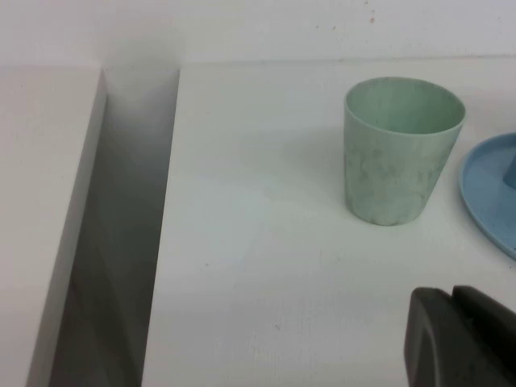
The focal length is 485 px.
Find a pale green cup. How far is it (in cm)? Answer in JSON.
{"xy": [401, 147], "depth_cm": 30.8}
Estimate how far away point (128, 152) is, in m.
0.692
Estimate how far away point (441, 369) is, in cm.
7.9
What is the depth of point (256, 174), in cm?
42.8
